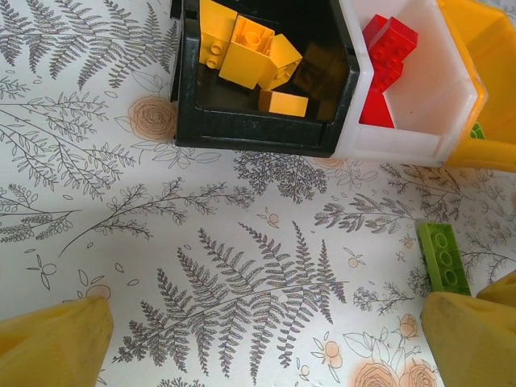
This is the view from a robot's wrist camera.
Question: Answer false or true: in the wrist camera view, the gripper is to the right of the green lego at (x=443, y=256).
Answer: false

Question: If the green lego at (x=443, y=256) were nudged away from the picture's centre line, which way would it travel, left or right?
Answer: right

